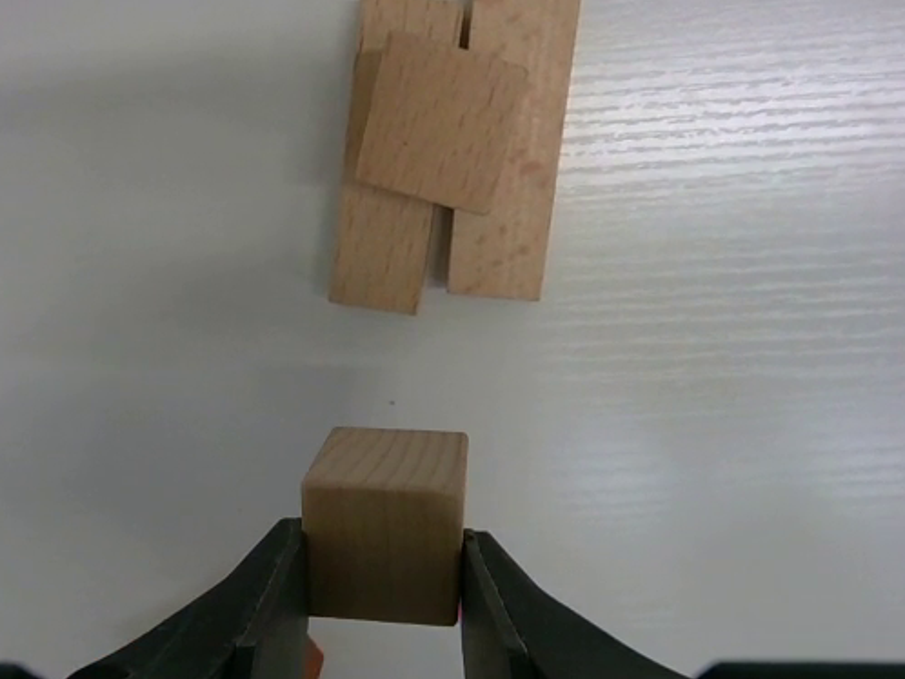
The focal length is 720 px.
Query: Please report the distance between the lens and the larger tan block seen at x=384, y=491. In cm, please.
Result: 12.8
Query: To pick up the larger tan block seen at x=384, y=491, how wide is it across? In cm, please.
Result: 2.9
